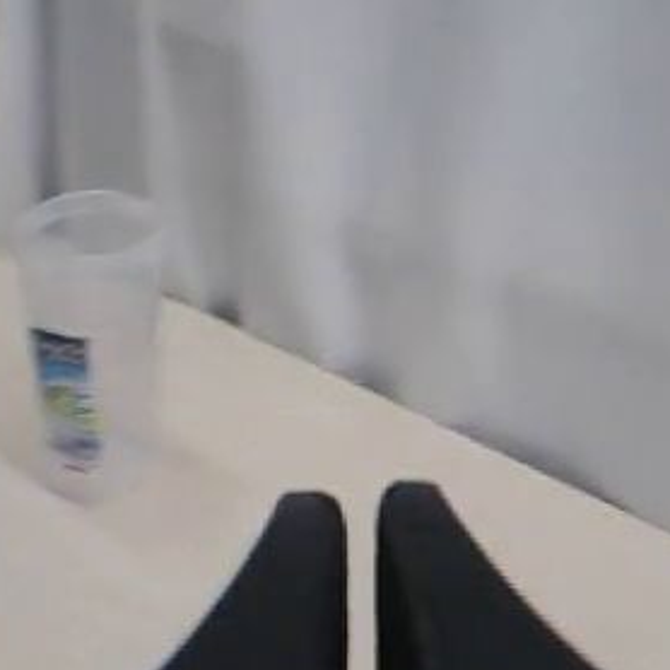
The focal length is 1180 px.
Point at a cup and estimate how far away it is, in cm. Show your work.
Pixel: (87, 247)
Edge pixels: (87, 191), (87, 500)
Span in pixels = 500 - 191 = 309 px
Real span ~ 18.5 cm
Distance from the camera = focal length * real span / span in pixels = 1180 * 18.5 / 309 = 70.6 cm
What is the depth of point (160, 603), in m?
0.65
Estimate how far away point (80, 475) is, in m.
0.70
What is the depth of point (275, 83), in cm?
78.0
